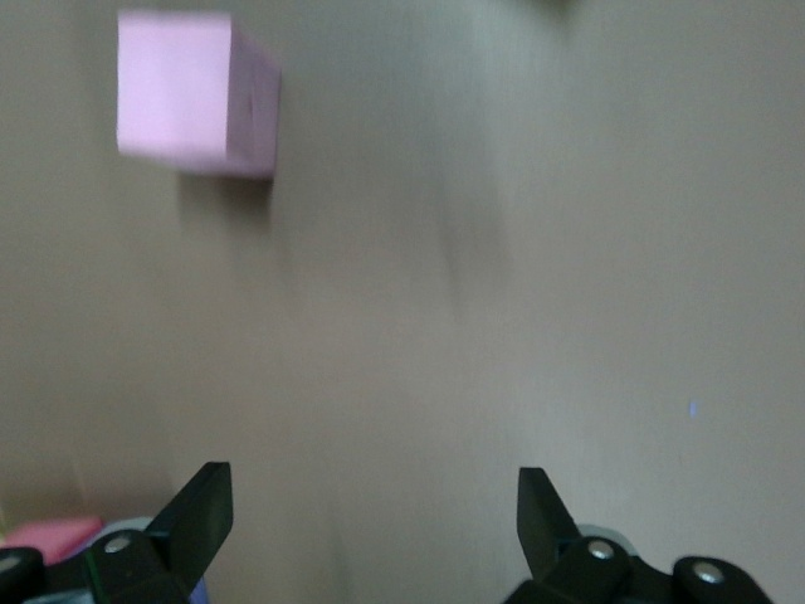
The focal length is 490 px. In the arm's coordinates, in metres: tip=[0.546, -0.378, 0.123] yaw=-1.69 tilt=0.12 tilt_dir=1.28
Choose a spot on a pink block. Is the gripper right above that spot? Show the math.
Pink block: at (196, 87)
Going straight down, the gripper lands at: (415, 396)
Offset right in the picture ≈ -0.097 m
Offset up in the picture ≈ 0.166 m
Picture right, in the arm's axes = (cos(yaw), sin(yaw)) = (cos(-1.69), sin(-1.69)) = (-0.119, -0.993)
Picture up, in the arm's axes = (-sin(yaw), cos(yaw)) = (0.993, -0.119)
Move = offset right · picture right + offset up · picture up = -0.097 · (-0.119, -0.993) + 0.166 · (0.993, -0.119) = (0.176, 0.077) m
Target = tip + move = (0.546, -0.378) + (0.176, 0.077) = (0.722, -0.301) m
Length of the move = √(0.176² + 0.077²) = 0.192 m
Lined up (within 0.02 m)? 0.192 ≥ 0.02, so no
